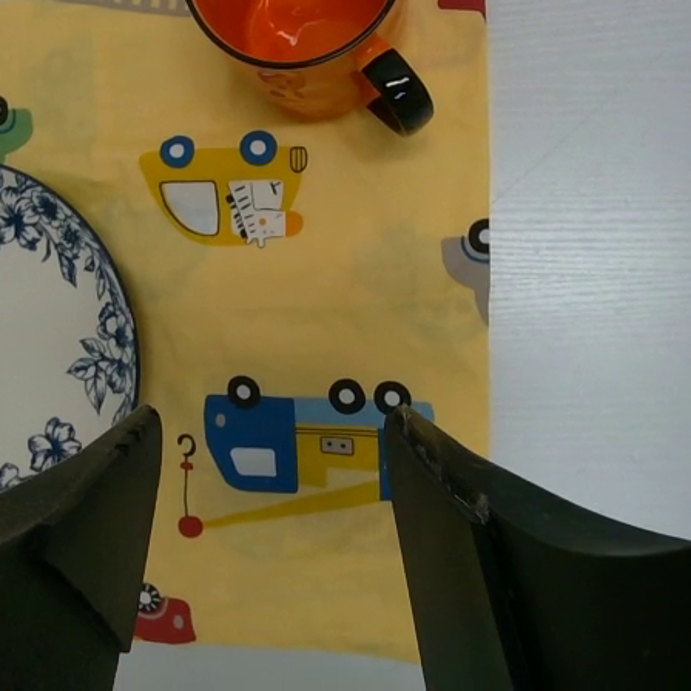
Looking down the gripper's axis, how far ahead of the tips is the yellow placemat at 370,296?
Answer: 130mm.
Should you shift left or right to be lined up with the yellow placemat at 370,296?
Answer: Right.
